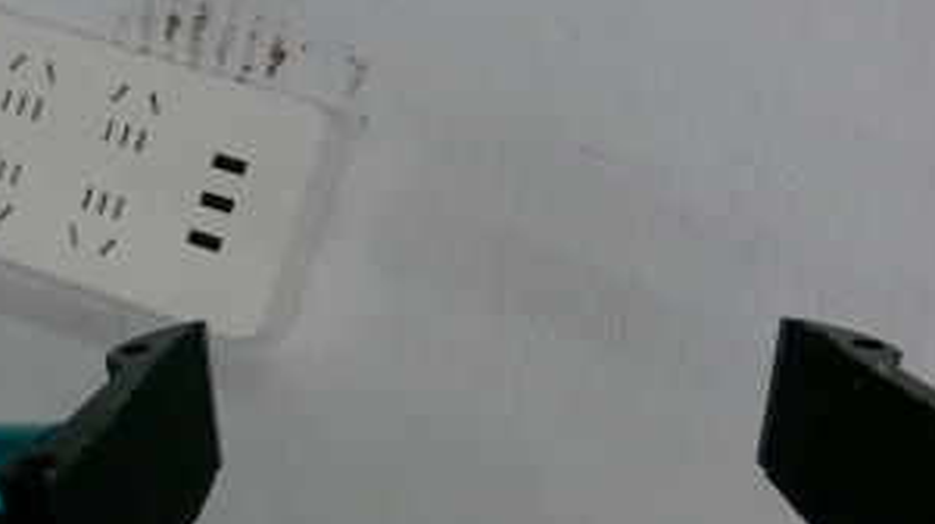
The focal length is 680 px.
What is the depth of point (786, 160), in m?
0.245
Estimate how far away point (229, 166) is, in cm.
23.6
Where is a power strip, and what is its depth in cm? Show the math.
Pixel: (129, 173)
Opposite edges: (7, 261), (80, 39)
Size in pixels = √((80 - 7)² + (261 - 39)²) = 234 px
True size ≈ 8.4 cm
Depth = focal length × true size / size in pixels = 680 × 8.4 / 234 = 24.4 cm
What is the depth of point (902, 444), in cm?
7.6
